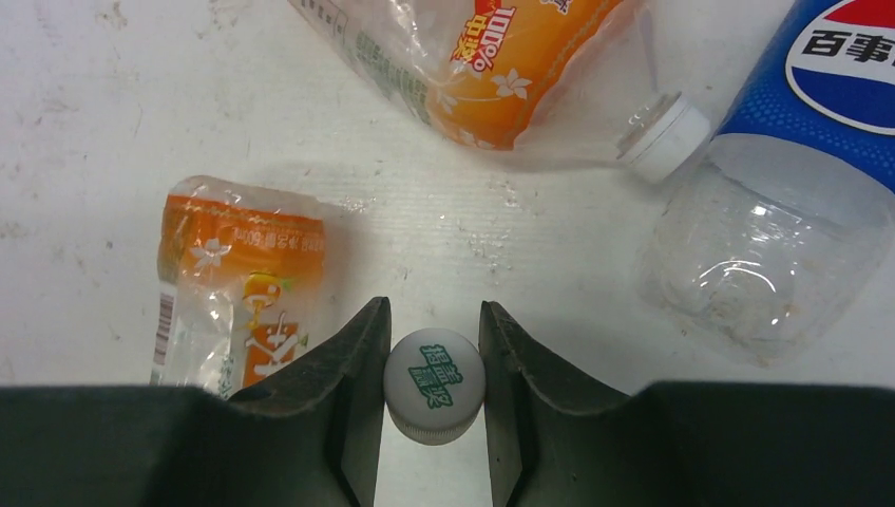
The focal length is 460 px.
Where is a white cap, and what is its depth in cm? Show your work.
Pixel: (433, 382)
Edges: (434, 329), (434, 445)
Size in the image = 445 - 329 = 116 px
Actual size: about 3.0 cm
Depth = focal length * actual size / size in the image = 460 * 3.0 / 116 = 11.9 cm
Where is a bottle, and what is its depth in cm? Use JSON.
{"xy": [524, 74], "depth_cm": 14.7}
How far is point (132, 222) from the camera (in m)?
0.244
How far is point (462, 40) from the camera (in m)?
0.148
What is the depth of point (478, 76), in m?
0.148
